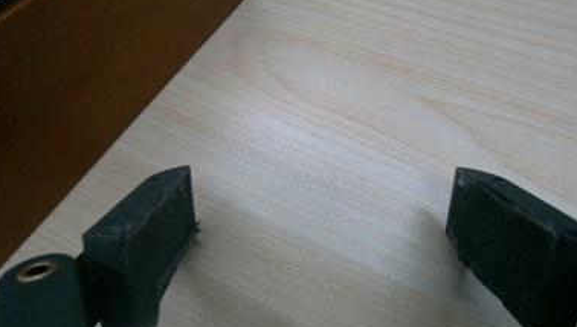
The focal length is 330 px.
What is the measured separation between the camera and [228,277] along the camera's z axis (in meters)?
0.097

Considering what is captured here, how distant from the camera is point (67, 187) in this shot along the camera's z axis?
109 mm

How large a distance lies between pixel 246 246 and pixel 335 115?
0.192 feet

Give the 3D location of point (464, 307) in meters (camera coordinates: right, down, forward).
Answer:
(0.050, 0.041, 0.092)

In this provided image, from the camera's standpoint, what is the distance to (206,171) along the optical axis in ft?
0.376

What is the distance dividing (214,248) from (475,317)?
77mm

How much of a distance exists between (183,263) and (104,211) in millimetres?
33

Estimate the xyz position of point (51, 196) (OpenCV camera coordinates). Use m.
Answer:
(-0.075, 0.010, 0.105)

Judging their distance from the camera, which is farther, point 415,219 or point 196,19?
point 196,19

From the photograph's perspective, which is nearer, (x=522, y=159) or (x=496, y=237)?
(x=496, y=237)

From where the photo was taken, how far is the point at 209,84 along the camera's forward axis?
13.4cm

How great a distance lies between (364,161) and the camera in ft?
0.380

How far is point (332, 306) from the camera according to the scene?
0.093m

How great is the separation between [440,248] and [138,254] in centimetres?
8.4

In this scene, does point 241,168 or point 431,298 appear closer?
point 431,298

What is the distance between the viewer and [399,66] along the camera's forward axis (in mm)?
138

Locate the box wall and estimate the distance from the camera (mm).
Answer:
(69,78), 95 mm

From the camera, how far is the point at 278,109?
0.127 metres
